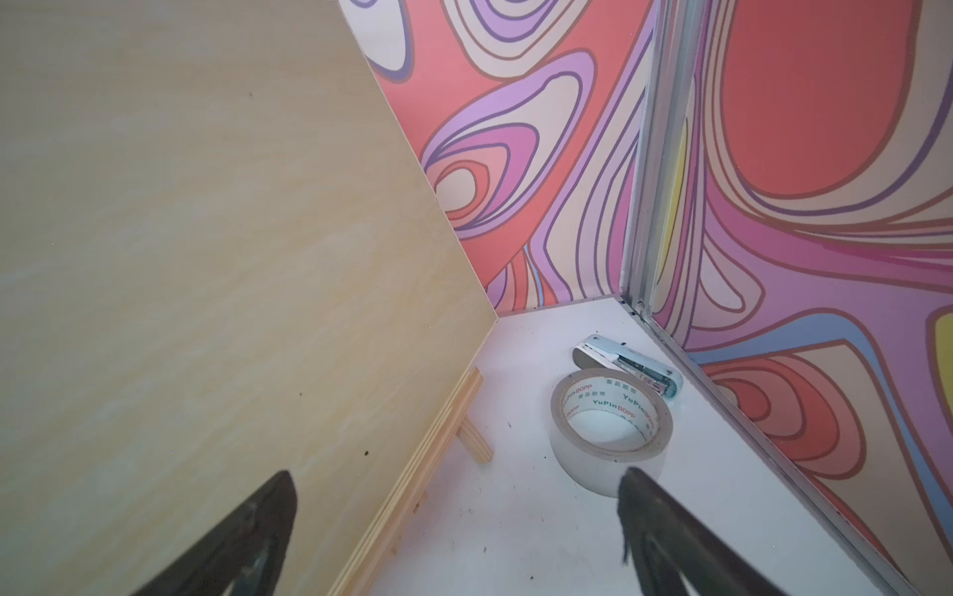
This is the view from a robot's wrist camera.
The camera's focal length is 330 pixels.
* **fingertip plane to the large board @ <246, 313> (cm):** 9
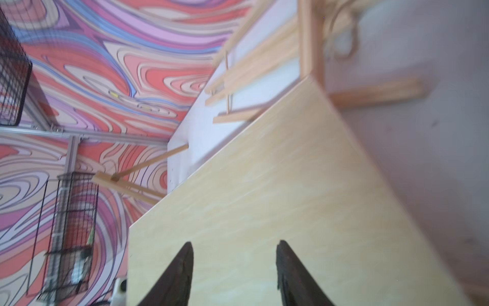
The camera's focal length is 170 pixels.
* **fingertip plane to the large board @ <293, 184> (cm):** 7
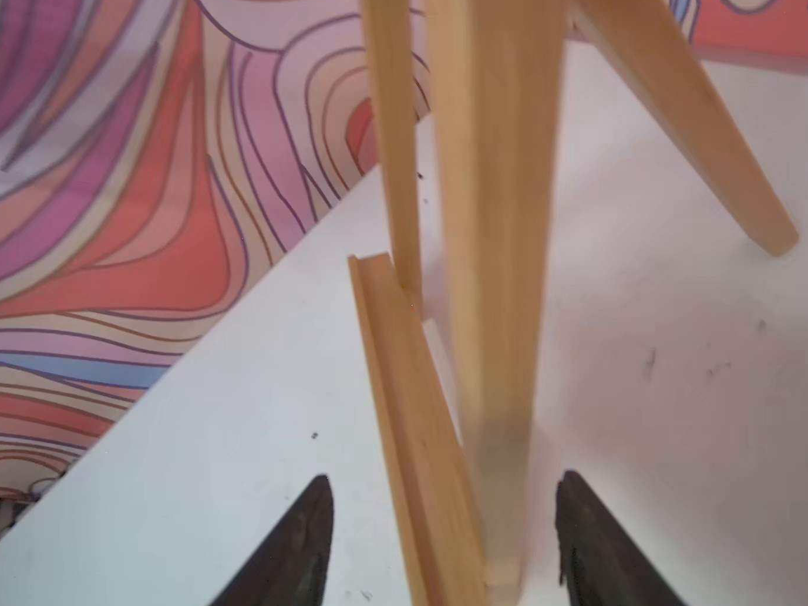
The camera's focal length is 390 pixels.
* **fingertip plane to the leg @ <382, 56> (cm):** 10
